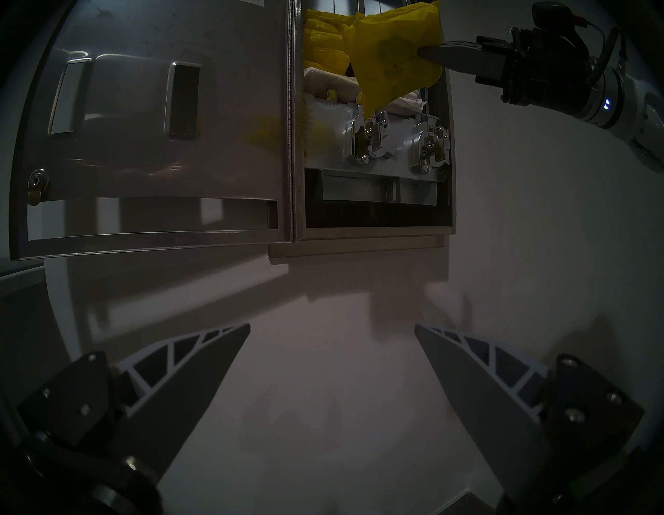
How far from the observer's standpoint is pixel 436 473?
565mm

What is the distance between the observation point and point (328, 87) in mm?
323

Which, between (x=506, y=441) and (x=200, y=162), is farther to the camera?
(x=200, y=162)

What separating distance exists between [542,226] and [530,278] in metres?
0.15

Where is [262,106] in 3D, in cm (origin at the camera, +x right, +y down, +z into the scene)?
(-8.2, -18.3, 28.7)

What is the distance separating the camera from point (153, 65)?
21.3cm

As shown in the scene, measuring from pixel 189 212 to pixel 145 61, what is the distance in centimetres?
17.6

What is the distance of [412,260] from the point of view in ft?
1.52

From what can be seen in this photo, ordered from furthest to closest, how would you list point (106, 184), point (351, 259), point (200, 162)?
point (351, 259)
point (200, 162)
point (106, 184)

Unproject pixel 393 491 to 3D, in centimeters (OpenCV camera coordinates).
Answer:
(14.6, 54.5, 50.2)

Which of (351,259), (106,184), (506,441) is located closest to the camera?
(506,441)

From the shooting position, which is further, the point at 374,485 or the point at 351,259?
the point at 374,485

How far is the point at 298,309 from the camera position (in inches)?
14.67

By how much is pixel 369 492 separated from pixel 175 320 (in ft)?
1.78

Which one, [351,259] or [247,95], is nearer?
[247,95]

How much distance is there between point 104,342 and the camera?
26.1 centimetres

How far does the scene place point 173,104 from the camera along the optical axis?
9.12 inches

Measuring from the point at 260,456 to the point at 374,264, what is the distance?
1.194 feet

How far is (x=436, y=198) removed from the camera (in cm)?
41.7

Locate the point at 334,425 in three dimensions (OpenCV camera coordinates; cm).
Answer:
(0.6, 29.2, 41.7)

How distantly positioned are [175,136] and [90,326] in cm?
24.6

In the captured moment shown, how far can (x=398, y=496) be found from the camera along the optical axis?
51.3 centimetres

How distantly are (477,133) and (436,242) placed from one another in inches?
11.30
